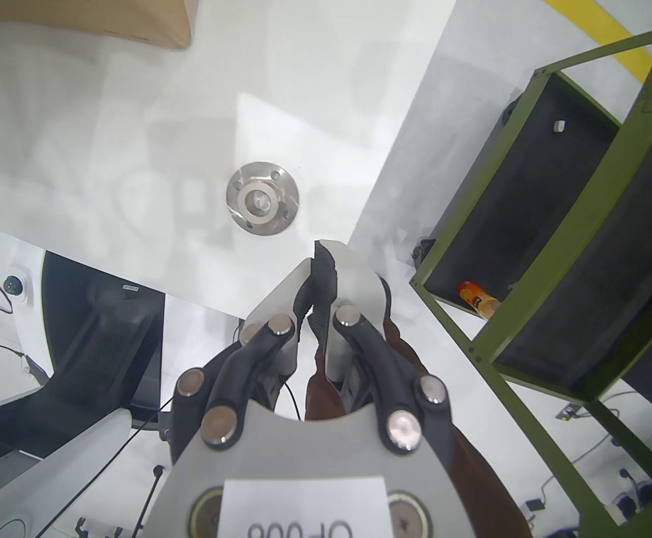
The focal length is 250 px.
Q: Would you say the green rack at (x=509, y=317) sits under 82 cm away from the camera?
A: Yes
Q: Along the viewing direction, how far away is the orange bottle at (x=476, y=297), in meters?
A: Roughly 0.696 m
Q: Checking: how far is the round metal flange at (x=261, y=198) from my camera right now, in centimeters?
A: Roughly 18.0 cm
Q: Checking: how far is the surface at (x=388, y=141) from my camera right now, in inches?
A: Roughly 6.8 in
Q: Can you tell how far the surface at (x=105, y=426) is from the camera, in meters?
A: Roughly 0.486 m
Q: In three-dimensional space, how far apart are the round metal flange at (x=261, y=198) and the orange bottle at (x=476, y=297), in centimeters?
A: Roughly 74.6 cm
